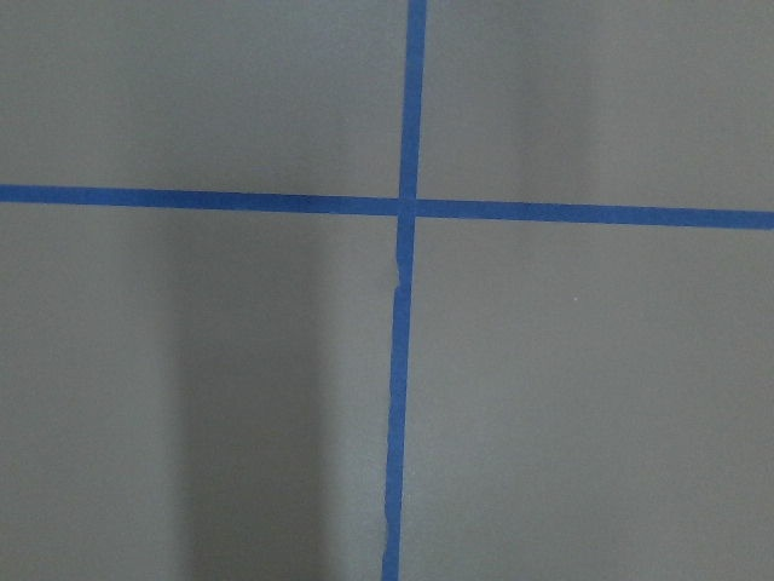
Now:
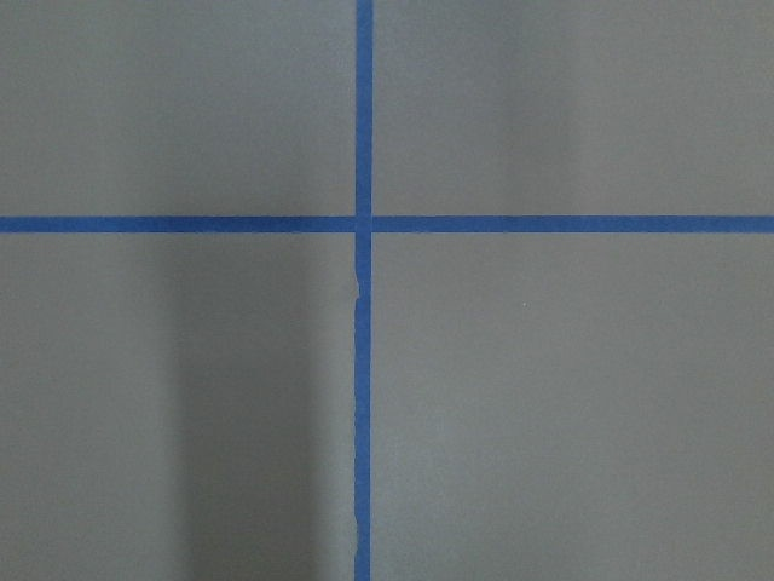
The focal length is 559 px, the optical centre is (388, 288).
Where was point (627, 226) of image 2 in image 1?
[688, 220]
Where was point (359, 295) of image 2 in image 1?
[399, 284]
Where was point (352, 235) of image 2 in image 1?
[394, 218]
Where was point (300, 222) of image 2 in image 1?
[339, 202]
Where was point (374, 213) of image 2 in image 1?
[419, 196]
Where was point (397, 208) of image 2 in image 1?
[443, 192]
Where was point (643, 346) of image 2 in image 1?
[698, 348]
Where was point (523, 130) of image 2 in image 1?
[583, 111]
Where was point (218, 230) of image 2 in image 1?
[250, 208]
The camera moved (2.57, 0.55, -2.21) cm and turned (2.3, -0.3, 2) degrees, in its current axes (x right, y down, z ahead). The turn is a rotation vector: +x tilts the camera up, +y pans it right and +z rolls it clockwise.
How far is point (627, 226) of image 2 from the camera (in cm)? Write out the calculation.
In image 1: (688, 220)
Lens distortion: small
Without the rotation = (688, 220) rotated by (-2.3, 0.3, -2) degrees = (688, 232)
Shift in x = 688 − 627 = 61 px
Pixels from centre = 688 − 388 = 300 px
Depth = (focal length × move right − pixels from centre × move ahead) ÷ shift = (559 × 2.57 − 300 × (-2.21)) ÷ 61 = (1436.63 − (-663)) ÷ 61 = 2099.63 ÷ 61 = 34.4 cm
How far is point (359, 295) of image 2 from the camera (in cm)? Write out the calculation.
In image 1: (399, 284)
Lens distortion: small
Without the rotation = (399, 284) rotated by (-2.3, 0.3, -2) degrees = (402, 306)
Shift in x = 402 − 359 = 43 px
Pixels from centre = 402 − 388 = 14 px
Depth = (focal length × move right − pixels from centre × move ahead) ÷ shift = (559 × 2.57 − 14 × (-2.21)) ÷ 43 = (1436.63 − (-30.94)) ÷ 43 = 1467.57 ÷ 43 = 34.1 cm
